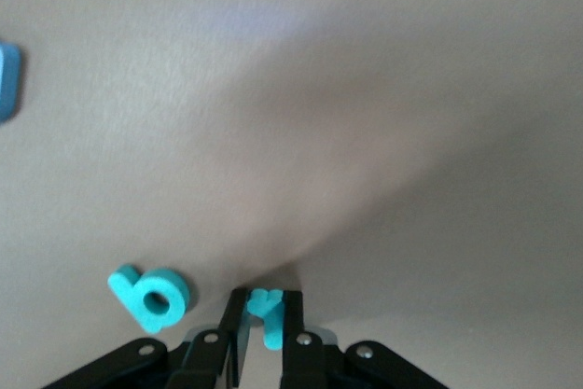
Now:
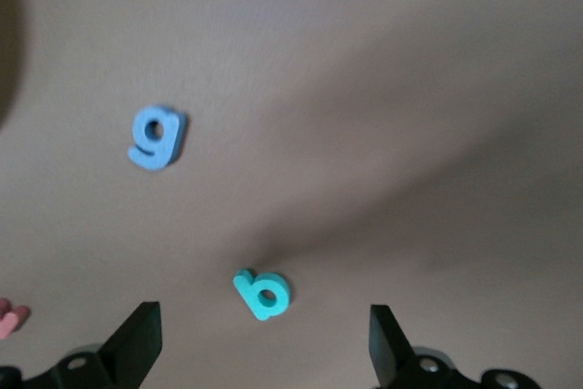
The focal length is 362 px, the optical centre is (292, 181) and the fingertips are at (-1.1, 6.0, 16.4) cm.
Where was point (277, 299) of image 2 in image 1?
[169, 305]
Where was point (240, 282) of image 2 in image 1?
[118, 281]
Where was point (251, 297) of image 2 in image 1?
[134, 302]
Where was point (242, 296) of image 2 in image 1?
[122, 300]
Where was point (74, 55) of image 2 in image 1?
out of view
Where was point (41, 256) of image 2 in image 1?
out of view
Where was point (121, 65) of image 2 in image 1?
out of view
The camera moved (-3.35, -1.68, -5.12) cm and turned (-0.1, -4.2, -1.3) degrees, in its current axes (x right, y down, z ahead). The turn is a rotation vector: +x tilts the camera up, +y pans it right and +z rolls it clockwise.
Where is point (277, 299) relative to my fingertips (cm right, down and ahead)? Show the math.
Same point in image 1: (169, 305)
Lens distortion: small
Without the rotation = (169, 305) rotated by (0.1, 4.2, 1.3) degrees = (195, 299)
Shift in x = 195 − 277 = -82 px
Pixels from centre = 195 − 292 = -97 px
Depth = (focal length × move right − pixels from centre × move ahead) / shift = (362 × (-3.35) − (-97) × (-5.12)) / (-82) = (-1212.7 − 496.64) / (-82) = -1709.34 / (-82) = 20.8 cm
Right of the camera = (x − centre x) × depth / focal length = (277 − 292) × 20.8 / 362 = -0.9 cm
Down from the camera = (y − centre y) × depth / focal length = (299 − 181) × 20.8 / 362 = 6.8 cm
Offset = (right, down, depth) − fingertips = (-0.9, 6.8, 20.8) − (-1.1, 6.0, 16.4) = (0.2, 0.8, 4.4) cm
Between the fingers? no
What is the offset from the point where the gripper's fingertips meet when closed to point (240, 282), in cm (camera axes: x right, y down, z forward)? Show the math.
Same point in image 1: (118, 281)
Lens distortion: small
Without the rotation = (118, 281) rotated by (0.1, 4.2, 1.3) degrees = (148, 274)
Shift in x = 148 − 240 = -92 px
Pixels from centre = 148 − 292 = -144 px
Depth = (focal length × move right − pixels from centre × move ahead) / shift = (362 × (-3.35) − (-144) × (-5.12)) / (-92) = (-1212.7 − 737.28) / (-92) = -1949.98 / (-92) = 21.2 cm
Right of the camera = (x − centre x) × depth / focal length = (240 − 292) × 21.2 / 362 = -3.0 cm
Down from the camera = (y − centre y) × depth / focal length = (282 − 181) × 21.2 / 362 = 5.9 cm
Offset = (right, down, depth) − fingertips = (-3.0, 5.9, 21.2) − (-1.1, 6.0, 16.4) = (-1.9, -0.1, 4.8) cm
Between the fingers? no
